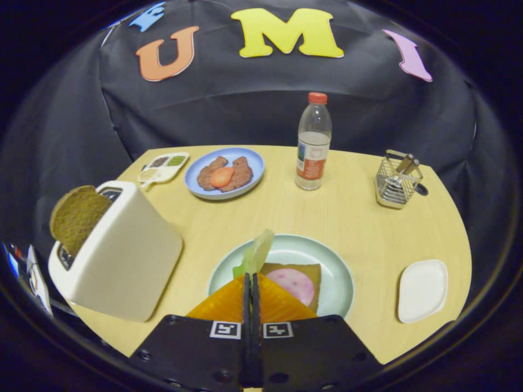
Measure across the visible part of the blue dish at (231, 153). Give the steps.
Real size: about 20.9 cm
Edges: (186, 183), (264, 163)
Size in the image = sqrt((264 - 186)^2 + (183 - 163)^2) = 81 px
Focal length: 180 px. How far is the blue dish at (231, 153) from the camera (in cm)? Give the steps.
Depth = focal length * real size / size in the image = 180 * 20.9 / 81 = 46.4 cm
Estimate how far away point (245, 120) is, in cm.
61.0
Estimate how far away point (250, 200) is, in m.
0.38
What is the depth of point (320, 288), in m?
0.21
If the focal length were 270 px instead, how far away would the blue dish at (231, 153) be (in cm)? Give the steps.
Depth = focal length * real size / size in the image = 270 * 20.9 / 81 = 69.7 cm
